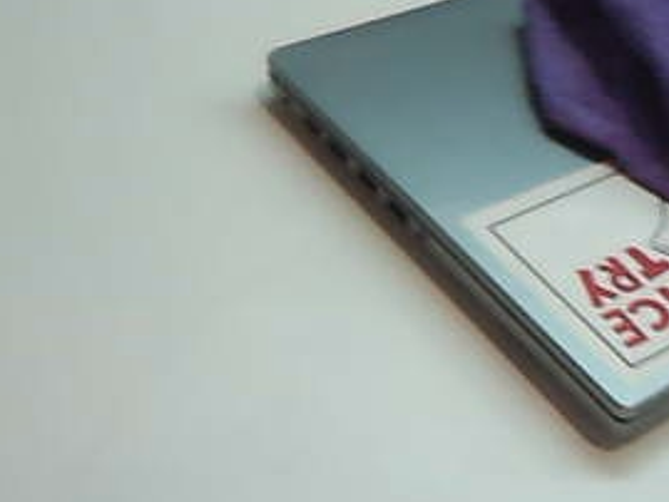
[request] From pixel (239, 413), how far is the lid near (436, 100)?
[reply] 156 millimeters
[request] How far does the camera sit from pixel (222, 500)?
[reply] 335 millimeters
